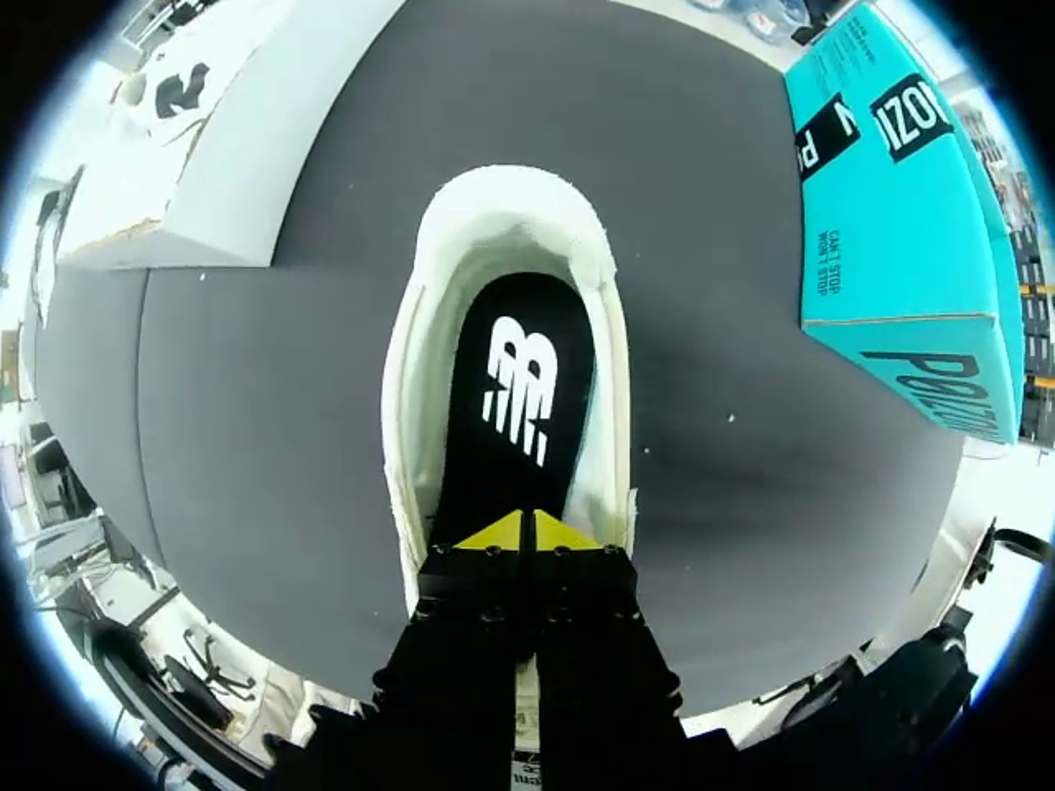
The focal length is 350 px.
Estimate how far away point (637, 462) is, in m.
0.192
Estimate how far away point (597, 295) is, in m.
0.089
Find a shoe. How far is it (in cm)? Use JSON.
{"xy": [506, 369], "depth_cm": 13.3}
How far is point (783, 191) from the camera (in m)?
0.178
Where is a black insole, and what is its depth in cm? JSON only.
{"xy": [525, 341], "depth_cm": 13.1}
